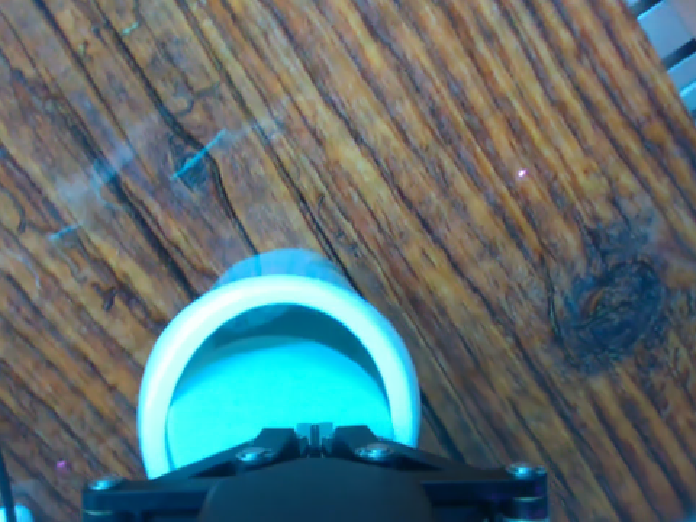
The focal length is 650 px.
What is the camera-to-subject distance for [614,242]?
449mm

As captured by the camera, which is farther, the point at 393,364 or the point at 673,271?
the point at 673,271

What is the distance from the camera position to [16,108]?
39.9 centimetres

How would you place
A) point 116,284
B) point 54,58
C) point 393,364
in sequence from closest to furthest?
point 393,364
point 54,58
point 116,284

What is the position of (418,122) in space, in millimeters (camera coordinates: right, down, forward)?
(45, -89, 421)

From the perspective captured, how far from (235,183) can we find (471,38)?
0.174 m

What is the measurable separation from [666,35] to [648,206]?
109 millimetres

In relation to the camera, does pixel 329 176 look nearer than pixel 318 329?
No

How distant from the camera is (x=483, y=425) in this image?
0.473 metres

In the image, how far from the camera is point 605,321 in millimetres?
462

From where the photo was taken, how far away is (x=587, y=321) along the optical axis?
18.14 inches

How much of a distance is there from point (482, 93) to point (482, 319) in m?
0.151

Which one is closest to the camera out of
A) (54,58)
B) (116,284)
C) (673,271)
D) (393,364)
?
(393,364)

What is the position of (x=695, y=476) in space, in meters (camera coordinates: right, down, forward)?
(0.256, 0.159, 0.495)

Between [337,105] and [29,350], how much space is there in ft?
0.856

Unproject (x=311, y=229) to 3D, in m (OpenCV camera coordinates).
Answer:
(-0.024, -0.021, 0.431)

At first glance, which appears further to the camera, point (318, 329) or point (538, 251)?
point (538, 251)

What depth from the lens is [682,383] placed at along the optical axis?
1.564 feet

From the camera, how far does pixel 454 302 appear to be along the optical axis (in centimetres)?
45.0

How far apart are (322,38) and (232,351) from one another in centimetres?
21.4

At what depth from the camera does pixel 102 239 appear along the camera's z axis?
421 mm

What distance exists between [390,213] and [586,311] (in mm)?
153

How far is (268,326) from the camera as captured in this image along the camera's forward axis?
0.296 meters
